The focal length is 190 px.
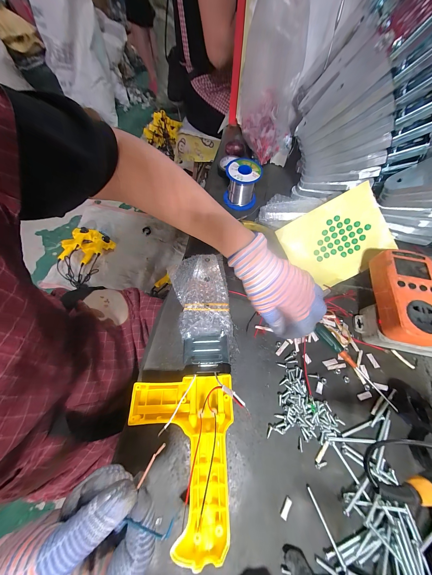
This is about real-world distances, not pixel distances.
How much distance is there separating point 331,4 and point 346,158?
261mm

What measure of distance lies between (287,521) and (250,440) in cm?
7.8

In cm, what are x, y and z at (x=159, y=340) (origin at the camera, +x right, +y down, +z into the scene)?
(-8.3, 7.7, 27.7)

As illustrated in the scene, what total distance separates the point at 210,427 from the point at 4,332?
22.4 cm

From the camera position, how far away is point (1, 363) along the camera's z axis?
158 millimetres

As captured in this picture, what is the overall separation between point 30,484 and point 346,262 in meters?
0.555

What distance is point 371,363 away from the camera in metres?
0.269

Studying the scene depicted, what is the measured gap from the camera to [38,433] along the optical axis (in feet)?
0.714

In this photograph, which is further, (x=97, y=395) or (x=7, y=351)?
(x=97, y=395)

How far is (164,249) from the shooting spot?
4.043 ft

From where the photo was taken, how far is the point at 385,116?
0.249 metres

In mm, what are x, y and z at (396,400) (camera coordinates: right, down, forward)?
(237, 148, 247)

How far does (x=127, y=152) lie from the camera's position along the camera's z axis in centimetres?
20.7

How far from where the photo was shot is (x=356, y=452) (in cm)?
22.9

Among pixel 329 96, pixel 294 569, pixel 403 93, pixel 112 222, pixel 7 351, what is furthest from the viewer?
pixel 112 222

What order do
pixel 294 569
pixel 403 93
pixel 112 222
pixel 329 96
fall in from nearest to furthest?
pixel 294 569, pixel 403 93, pixel 329 96, pixel 112 222

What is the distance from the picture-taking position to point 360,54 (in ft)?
0.817

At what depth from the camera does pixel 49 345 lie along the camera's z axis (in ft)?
0.680

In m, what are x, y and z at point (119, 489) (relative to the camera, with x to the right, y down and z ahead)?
(-0.072, 0.150, 0.140)

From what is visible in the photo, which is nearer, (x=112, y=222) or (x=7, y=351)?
(x=7, y=351)

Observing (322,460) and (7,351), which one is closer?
(7,351)

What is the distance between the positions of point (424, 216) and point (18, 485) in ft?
2.297

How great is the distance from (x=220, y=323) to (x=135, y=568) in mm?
202
